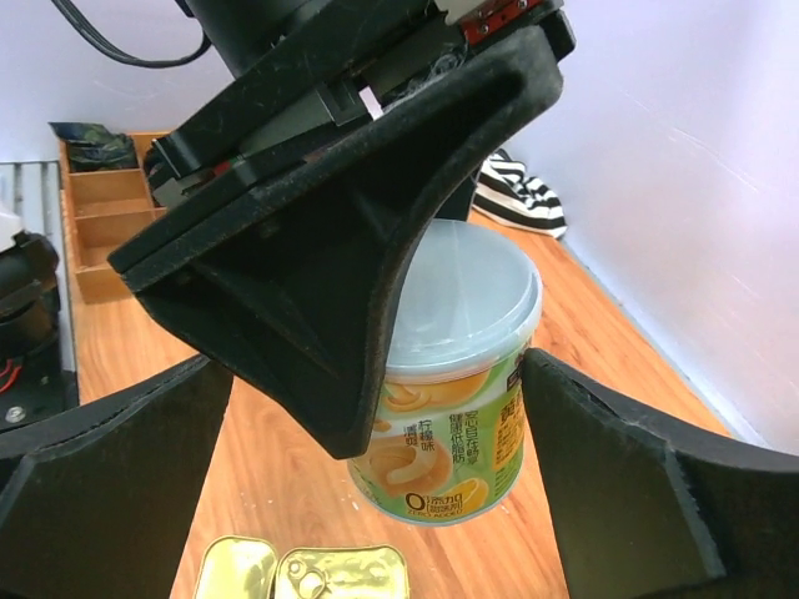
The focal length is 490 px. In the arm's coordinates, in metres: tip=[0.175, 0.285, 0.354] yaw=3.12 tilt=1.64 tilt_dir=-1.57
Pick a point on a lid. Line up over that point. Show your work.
Lid: at (470, 300)
Where the gripper would land: (374, 360)
Gap right in the picture ≈ 0.024 m
Gap up in the picture ≈ 0.010 m
Picture right, in the arm's axes = (cos(yaw), sin(yaw)) = (cos(3.12), sin(3.12)) = (-1.000, 0.022)
Picture up, in the arm's axes = (-sin(yaw), cos(yaw)) = (-0.022, -1.000)
Move = gap right × picture right + gap up × picture up = 0.024 × (-1.000, 0.022) + 0.010 × (-0.022, -1.000) = (-0.024, -0.009) m
Goal = tip + move = (0.175, 0.285) + (-0.024, -0.009) = (0.151, 0.276) m
Length of the move = √((-0.024)² + (-0.009)²) = 0.026 m
Lined up to begin with (within 0.02 m)? 0.026 ≥ 0.02, so no
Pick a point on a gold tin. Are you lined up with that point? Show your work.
Gold tin: at (372, 573)
Where the gripper would land: (374, 360)
Gap right in the picture ≈ 0.063 m
Gap up in the picture ≈ 0.017 m, ignoring height (the point only appears below the landing spot because of the viewpoint)
Picture right, in the arm's axes = (cos(yaw), sin(yaw)) = (cos(3.12), sin(3.12)) = (-1.000, 0.022)
Picture up, in the arm's axes = (-sin(yaw), cos(yaw)) = (-0.022, -1.000)
Move = gap right × picture right + gap up × picture up = 0.063 × (-1.000, 0.022) + 0.017 × (-0.022, -1.000) = (-0.063, -0.016) m
Goal = tip + move = (0.175, 0.285) + (-0.063, -0.016) = (0.112, 0.269) m
Length of the move = √((-0.063)² + (-0.016)²) = 0.065 m
Lined up (within 0.02 m)? 0.065 ≥ 0.02, so no
